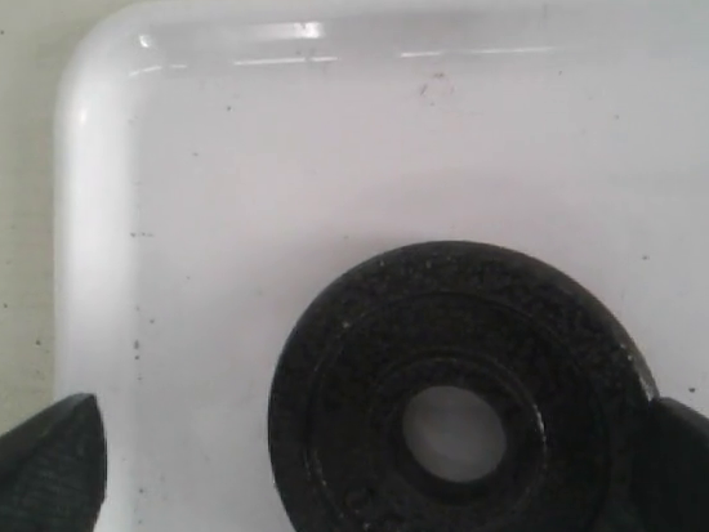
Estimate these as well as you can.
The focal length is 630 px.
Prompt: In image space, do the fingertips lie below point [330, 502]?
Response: no

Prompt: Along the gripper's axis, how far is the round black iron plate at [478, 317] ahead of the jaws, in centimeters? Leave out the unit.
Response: 2.5

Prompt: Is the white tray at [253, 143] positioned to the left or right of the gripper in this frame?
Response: left

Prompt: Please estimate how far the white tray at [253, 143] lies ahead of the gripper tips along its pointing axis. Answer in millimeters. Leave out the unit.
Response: 67

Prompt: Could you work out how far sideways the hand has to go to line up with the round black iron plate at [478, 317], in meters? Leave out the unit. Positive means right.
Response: 0.023

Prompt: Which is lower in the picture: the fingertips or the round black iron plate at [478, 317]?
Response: the fingertips

